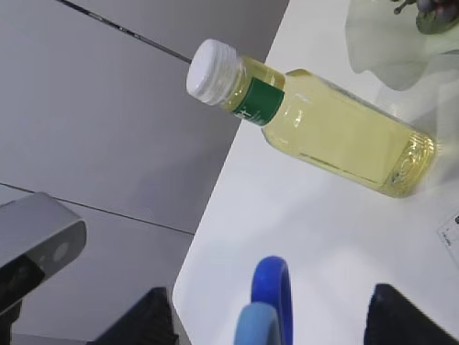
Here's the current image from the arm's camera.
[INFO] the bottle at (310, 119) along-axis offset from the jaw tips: 22.3 cm.
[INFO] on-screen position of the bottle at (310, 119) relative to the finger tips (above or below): Above.
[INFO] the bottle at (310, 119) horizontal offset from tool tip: Right: 3.6 cm.
